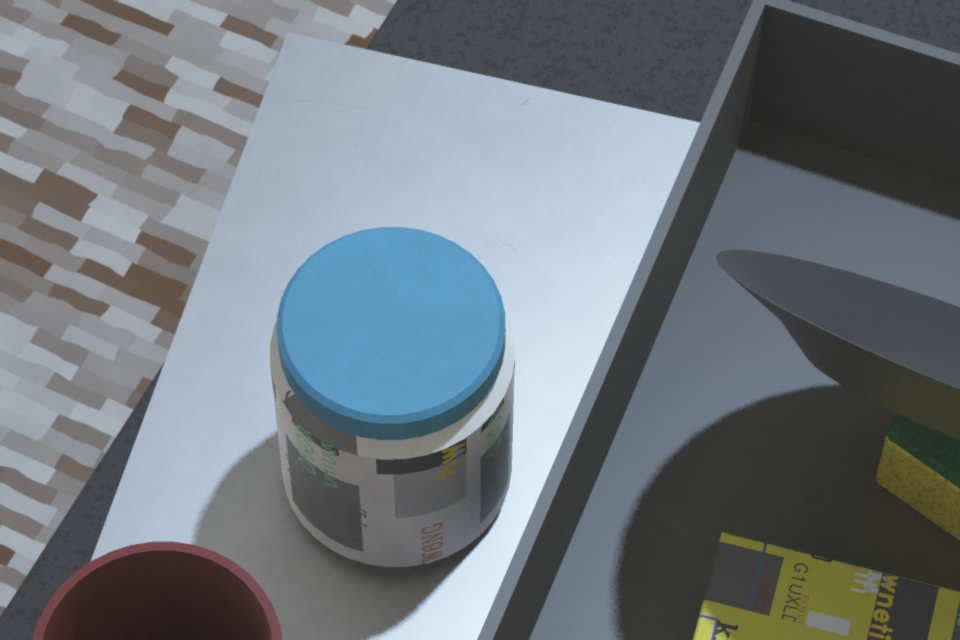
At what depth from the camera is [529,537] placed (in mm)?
953

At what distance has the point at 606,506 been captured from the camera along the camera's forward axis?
1040 millimetres

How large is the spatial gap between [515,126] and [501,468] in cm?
17.0

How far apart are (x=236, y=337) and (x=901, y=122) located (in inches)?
10.06

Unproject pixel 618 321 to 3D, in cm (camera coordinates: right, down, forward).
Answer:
(4.6, 0.1, 99.5)

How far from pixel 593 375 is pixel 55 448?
3.871ft

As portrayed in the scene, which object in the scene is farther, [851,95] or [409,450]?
[851,95]

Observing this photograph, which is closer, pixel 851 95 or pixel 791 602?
pixel 791 602

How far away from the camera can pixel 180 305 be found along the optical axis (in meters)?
2.173

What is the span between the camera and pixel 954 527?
1028mm

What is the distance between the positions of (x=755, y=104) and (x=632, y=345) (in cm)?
13.9

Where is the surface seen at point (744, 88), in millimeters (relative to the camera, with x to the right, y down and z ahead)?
(96, -84, 1084)

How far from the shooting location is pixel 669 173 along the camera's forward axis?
3.661ft

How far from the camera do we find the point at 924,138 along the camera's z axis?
43.03 inches

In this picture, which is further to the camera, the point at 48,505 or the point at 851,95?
the point at 48,505

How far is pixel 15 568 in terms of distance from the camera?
2063 millimetres

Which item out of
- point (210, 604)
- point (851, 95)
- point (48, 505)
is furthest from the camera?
point (48, 505)

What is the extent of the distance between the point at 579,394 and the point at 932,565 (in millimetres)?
139

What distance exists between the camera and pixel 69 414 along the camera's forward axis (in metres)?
2.126

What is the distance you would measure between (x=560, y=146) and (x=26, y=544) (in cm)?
103.6

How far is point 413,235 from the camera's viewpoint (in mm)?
977

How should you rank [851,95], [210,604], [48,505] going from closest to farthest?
1. [210,604]
2. [851,95]
3. [48,505]

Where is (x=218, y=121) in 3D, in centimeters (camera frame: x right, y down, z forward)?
(-19.8, -15.1, 225.7)
